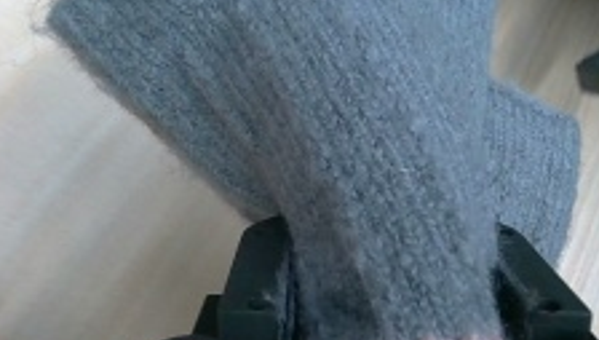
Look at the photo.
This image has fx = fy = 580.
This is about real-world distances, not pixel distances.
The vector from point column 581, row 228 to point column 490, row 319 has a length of 174 millimeters.
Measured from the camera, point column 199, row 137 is 101 millimeters away.
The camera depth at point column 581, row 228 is 230 millimeters.
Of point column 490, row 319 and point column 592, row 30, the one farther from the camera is point column 592, row 30.
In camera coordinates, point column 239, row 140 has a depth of 98 millimeters.
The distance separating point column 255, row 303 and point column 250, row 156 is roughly 28 millimeters.
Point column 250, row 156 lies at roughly 98 millimeters from the camera.
